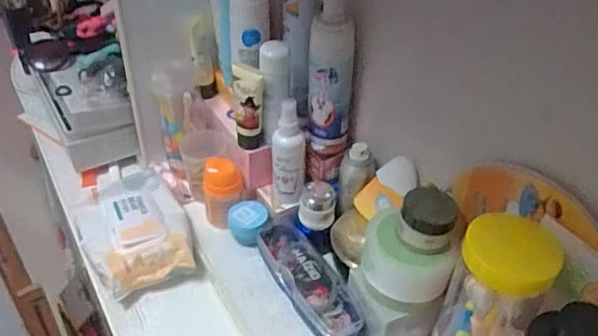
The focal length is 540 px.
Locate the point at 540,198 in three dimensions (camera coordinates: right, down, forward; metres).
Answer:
(0.194, 0.024, 0.437)

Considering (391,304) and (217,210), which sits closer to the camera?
(391,304)

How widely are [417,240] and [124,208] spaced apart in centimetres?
37.2

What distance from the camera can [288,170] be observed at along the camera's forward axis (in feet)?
2.14

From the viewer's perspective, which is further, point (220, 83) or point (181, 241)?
point (220, 83)

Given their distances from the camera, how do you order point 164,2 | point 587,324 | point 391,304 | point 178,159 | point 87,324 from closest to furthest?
1. point 587,324
2. point 391,304
3. point 178,159
4. point 164,2
5. point 87,324

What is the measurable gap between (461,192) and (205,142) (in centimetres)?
34.5

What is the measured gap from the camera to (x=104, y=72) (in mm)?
738

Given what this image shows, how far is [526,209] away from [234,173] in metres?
0.35

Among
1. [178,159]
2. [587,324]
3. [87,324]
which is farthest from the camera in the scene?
[87,324]

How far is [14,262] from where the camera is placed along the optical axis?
84.0 cm

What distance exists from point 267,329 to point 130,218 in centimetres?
21.9

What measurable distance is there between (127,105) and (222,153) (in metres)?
0.17

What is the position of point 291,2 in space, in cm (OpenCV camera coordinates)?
(-0.8, -18.3, 60.4)

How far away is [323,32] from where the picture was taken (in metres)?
0.58

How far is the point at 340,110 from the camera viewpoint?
629 millimetres

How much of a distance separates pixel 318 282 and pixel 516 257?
0.23 metres

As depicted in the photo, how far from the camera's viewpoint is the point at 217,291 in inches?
25.25

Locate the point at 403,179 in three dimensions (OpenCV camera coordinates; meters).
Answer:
(0.114, 0.013, 0.596)

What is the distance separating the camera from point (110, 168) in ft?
2.67

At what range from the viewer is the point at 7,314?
0.86 metres

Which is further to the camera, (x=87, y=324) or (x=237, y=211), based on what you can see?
(x=87, y=324)

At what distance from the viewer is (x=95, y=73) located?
0.76 metres
